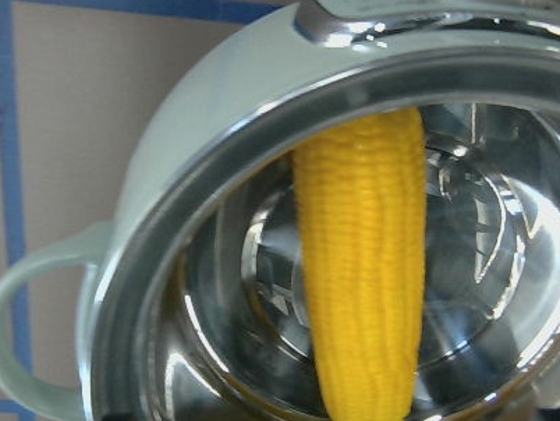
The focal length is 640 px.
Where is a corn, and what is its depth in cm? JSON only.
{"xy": [360, 172], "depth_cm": 22.5}
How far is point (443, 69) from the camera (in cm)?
17.1
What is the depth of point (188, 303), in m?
0.264
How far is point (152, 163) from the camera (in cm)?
18.5
